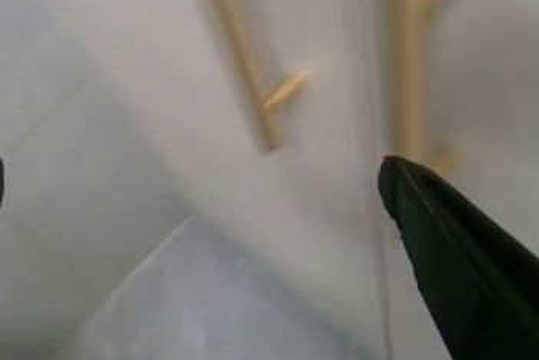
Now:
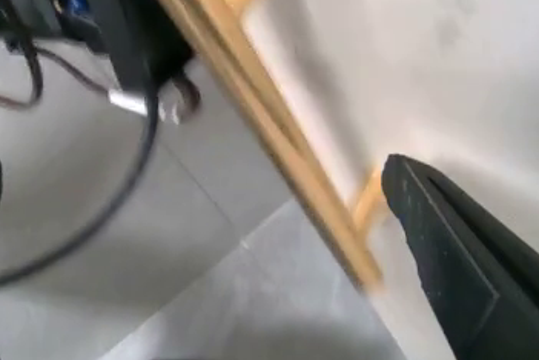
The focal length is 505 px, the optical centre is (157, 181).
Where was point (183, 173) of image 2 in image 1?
[37, 255]
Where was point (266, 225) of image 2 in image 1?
[129, 286]
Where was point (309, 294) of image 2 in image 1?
[175, 359]
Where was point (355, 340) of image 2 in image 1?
out of view
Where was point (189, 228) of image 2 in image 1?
[50, 304]
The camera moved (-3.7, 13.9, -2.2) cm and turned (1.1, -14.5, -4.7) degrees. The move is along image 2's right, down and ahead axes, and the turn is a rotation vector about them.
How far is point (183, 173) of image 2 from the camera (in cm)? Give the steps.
Match in image 1: (37, 255)
Lens distortion: small
Without the rotation = (37, 255) rotated by (-1.1, 14.5, 4.7) degrees = (161, 258)
Disparity in y = 258 - 173 = 85 px
Pixels from centre = 258 - 181 = 77 px
Depth = (focal length * move down - pixels from centre * move ahead) / disparity = (505 * 13.9 - 77 * (-2.2)) / 85 = (7019.5 - (-169.4)) / 85 = 7188.9 / 85 = 84.6 cm
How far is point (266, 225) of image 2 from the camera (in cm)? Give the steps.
Match in image 1: (129, 286)
Lens distortion: small
Without the rotation = (129, 286) rotated by (-1.1, 14.5, 4.7) degrees = (249, 301)
Disparity in y = 301 - 225 = 76 px
Pixels from centre = 301 - 181 = 120 px
Depth = (focal length * move down - pixels from centre * move ahead) / disparity = (505 * 13.9 - 120 * (-2.2)) / 76 = (7019.5 - (-264)) / 76 = 7283.5 / 76 = 95.8 cm
